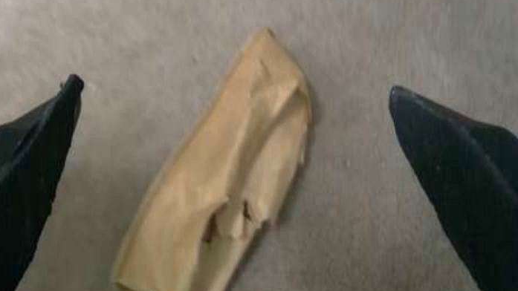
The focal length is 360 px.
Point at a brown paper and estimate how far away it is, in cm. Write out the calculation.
Location: (222, 186)
Opposite edges: (178, 151), (278, 210)
Apparent span = √((278 − 178)² + (210 − 151)²) = 116 px
True span ≈ 7.8 cm
Distance = focal length × true span ÷ apparent span = 360 × 7.8 ÷ 116 = 24.2 cm
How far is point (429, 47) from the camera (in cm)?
30.8
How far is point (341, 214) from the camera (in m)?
0.269
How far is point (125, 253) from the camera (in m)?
0.252
